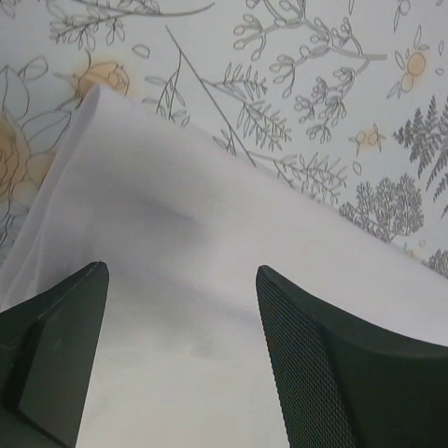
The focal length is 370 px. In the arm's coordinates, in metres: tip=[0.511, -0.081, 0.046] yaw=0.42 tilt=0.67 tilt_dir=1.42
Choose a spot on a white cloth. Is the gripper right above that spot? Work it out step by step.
White cloth: pixel (136, 196)
Where the gripper would land: (157, 249)
Gap right in the picture ≈ -0.009 m
Gap up in the picture ≈ 0.026 m
Picture right, in the arm's axes = (cos(yaw), sin(yaw)) = (cos(0.42), sin(0.42)) = (0.913, 0.408)
Picture up, in the arm's axes = (-sin(yaw), cos(yaw)) = (-0.408, 0.913)
Move = gap right * picture right + gap up * picture up = -0.009 * (0.913, 0.408) + 0.026 * (-0.408, 0.913) = (-0.019, 0.020) m
New position = tip + move = (0.511, -0.081) + (-0.019, 0.020) = (0.492, -0.061) m
Distance to move = sqrt((-0.019)^2 + 0.020^2) = 0.028 m
Lined up (within 0.02 m)? 0.028 >= 0.02, so no
